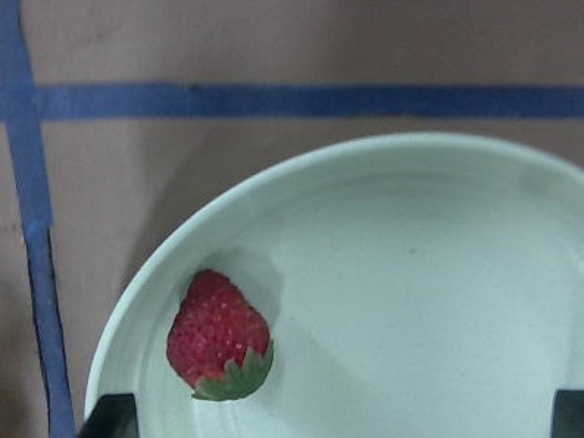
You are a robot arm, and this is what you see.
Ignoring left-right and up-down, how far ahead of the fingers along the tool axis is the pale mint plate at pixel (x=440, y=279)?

Approx. 64mm.

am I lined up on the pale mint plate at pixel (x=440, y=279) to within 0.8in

no

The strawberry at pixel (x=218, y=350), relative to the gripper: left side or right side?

I'm going with left.

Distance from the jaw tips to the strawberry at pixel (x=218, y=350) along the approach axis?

Roughly 37mm ahead of the tips.

